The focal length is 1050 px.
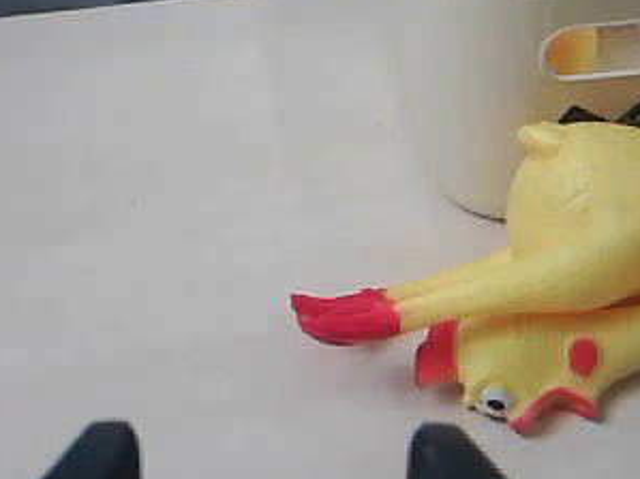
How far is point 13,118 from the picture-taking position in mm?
623

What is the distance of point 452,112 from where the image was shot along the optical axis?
50.0 centimetres

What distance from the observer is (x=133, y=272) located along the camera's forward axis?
0.52m

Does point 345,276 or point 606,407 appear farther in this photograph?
point 345,276

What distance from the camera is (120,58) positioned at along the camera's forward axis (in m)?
0.67

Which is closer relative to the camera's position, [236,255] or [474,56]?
[474,56]

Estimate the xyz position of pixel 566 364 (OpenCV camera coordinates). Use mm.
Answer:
(100, 51, 439)

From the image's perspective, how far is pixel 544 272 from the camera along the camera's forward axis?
42.6 centimetres

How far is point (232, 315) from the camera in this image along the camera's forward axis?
0.50 meters

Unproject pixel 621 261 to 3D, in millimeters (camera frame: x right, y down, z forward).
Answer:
(120, 9, 428)

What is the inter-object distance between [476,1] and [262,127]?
0.19m

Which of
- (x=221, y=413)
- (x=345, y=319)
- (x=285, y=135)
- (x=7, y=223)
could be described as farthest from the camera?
(x=285, y=135)

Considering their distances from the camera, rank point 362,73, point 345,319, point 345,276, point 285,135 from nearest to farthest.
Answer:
point 345,319, point 345,276, point 285,135, point 362,73

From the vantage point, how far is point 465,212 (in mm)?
543

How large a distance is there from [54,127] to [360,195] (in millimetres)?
192

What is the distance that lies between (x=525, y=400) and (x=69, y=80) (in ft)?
1.19

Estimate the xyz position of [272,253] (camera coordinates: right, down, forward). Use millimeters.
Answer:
(-24, 7, 529)

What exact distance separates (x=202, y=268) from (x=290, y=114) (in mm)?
133

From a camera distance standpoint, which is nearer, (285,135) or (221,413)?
(221,413)

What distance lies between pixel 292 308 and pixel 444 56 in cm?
13.7

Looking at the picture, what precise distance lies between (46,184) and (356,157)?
173 mm

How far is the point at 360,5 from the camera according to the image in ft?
2.30

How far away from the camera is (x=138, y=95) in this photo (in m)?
0.64
